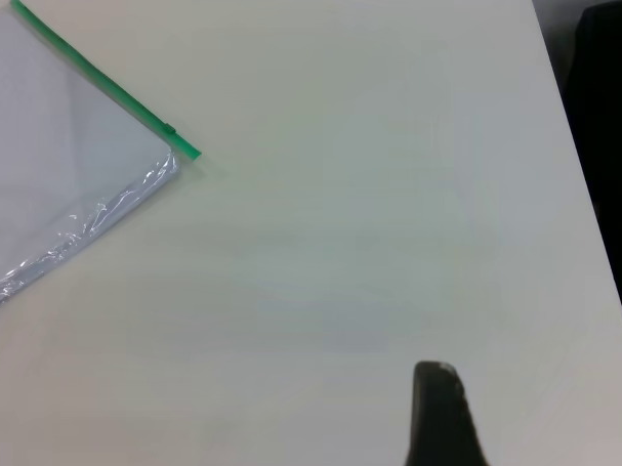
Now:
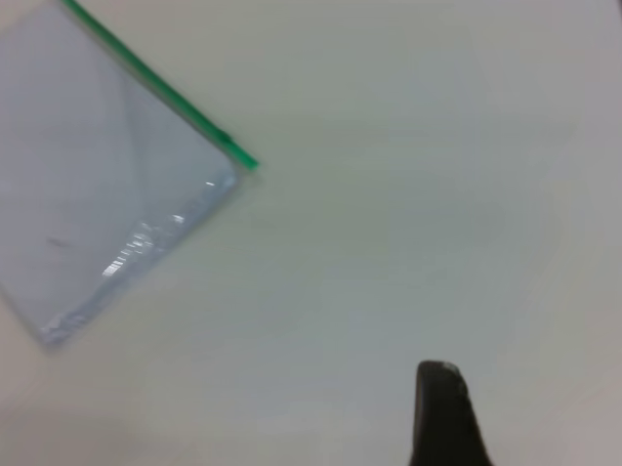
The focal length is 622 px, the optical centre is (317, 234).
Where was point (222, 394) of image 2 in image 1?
[153, 370]
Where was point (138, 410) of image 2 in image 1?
[63, 385]
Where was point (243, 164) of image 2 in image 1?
[186, 154]
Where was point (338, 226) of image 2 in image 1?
[277, 212]
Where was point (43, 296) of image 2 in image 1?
out of view
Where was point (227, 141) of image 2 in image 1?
[171, 133]
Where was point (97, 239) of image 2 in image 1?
[31, 220]
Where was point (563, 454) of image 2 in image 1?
[495, 423]
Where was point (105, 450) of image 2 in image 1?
[23, 426]
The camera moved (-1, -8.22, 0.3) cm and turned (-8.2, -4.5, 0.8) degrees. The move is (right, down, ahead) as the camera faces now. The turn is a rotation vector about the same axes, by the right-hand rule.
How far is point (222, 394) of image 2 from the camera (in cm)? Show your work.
Match in image 1: (153, 370)
Lens distortion: small
With the camera's turn undone = (153, 370) rotated by (8.2, 4.5, -0.8) degrees = (208, 279)
Parallax in y = 279 - 394 = -115 px
Pixels from centre = 279 - 234 = 45 px
Depth = (focal length * move down - pixels from centre * move ahead) / parallax = (622 * (-8.22) - 45 * 0.3) / (-115) = (-5112.84 - 13.5) / (-115) = -5126.34 / (-115) = 44.6 cm
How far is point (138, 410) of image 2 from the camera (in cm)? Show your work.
Match in image 1: (63, 385)
Lens distortion: small
With the camera's turn undone = (63, 385) rotated by (8.2, 4.5, -0.8) degrees = (125, 293)
Parallax in y = 293 - 410 = -117 px
Pixels from centre = 293 - 234 = 59 px
Depth = (focal length * move down - pixels from centre * move ahead) / parallax = (622 * (-8.22) - 59 * 0.3) / (-117) = (-5112.84 - 17.7) / (-117) = -5130.54 / (-117) = 43.9 cm
